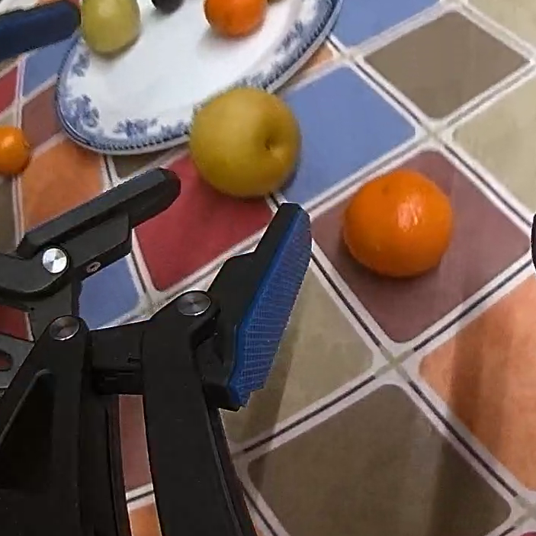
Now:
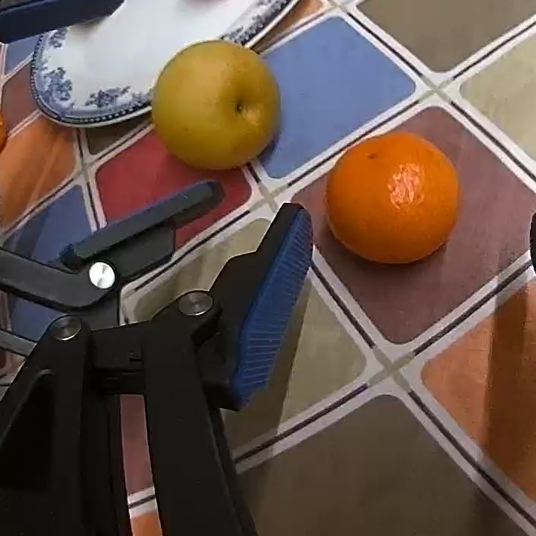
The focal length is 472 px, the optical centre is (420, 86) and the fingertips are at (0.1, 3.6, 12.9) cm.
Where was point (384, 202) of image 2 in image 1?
[393, 225]
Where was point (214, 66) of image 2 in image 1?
[249, 111]
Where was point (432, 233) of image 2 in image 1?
[431, 252]
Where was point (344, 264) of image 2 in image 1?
[356, 276]
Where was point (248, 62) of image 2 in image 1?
[276, 107]
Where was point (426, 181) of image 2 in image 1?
[427, 209]
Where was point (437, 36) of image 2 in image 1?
[433, 87]
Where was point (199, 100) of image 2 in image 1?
[235, 139]
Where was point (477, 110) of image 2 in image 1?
[467, 152]
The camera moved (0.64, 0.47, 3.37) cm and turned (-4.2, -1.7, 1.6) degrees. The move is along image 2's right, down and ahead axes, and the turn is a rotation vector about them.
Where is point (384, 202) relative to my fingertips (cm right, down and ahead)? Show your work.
In image 1: (393, 225)
Lens distortion: small
With the camera's turn undone = (393, 225) rotated by (4.2, 1.7, -1.6) degrees = (411, 188)
Disparity in x = 411 - 384 = 27 px
Pixels from centre = 411 - 420 = -9 px
Depth = (focal length * move right - pixels from centre * move ahead) / disparity = (472 * 0.64 - (-9) * 3.37) / 27 = (302.08 - (-30.33)) / 27 = 332.41 / 27 = 12.3 cm
Right of the camera = (x - centre x) * depth / focal length = (384 - 420) * 12.3 / 472 = -0.9 cm
Down from the camera = (y - centre y) * depth / focal length = (202 - 86) * 12.3 / 472 = 3.0 cm
From the fingertips = (right, down, depth) - fingertips = (-0.9, 3.0, 12.3) - (0.1, 3.6, 12.9) = (-1.0, -0.6, -0.6) cm
If I closed now, would that point be between the fingertips? yes
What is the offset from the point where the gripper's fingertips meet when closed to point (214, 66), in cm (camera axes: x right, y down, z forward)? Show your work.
In image 1: (249, 111)
Lens distortion: too large to triangulate
Depth by eye: about 15.0 cm
Right of the camera: about -7.0 cm
Down from the camera: about -0.7 cm
From the fingertips = (right, down, depth) - fingertips = (-7.0, -0.7, 15.0) - (0.1, 3.6, 12.9) = (-7.1, -4.3, 2.1) cm
If I closed now, would that point be between the fingertips? no
